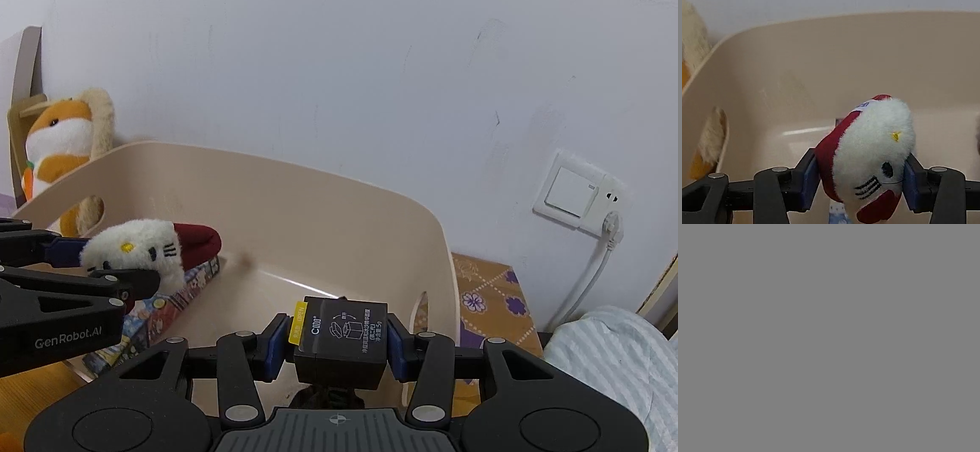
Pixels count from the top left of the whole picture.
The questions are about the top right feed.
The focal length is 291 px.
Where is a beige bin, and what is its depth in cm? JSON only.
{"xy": [798, 65], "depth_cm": 25.3}
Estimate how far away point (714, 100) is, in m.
0.191
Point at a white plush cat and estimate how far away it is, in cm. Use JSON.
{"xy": [872, 155], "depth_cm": 12.3}
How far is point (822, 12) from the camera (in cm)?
34.1
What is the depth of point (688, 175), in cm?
13.8
